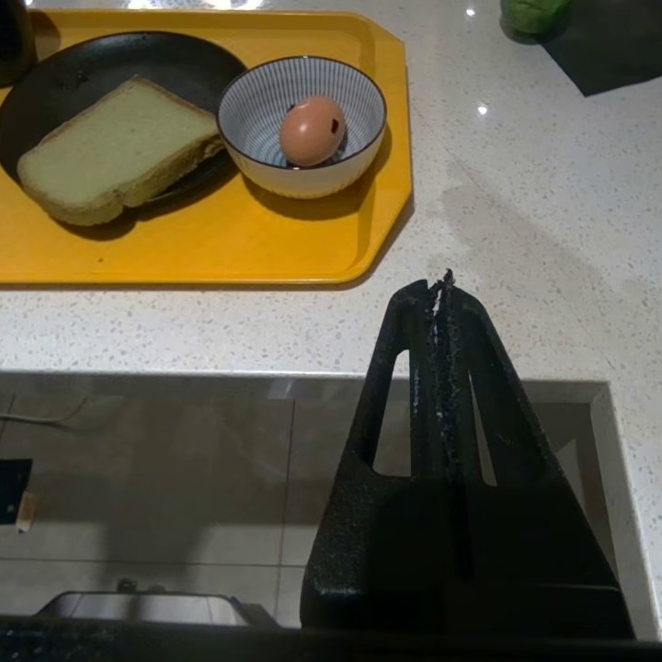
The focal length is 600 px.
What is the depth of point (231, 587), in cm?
109.8
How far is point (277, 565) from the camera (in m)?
1.123
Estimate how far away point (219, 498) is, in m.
1.187
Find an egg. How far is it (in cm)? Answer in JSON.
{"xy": [313, 122], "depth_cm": 41.3}
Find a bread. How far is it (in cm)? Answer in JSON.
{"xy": [134, 143], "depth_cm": 42.9}
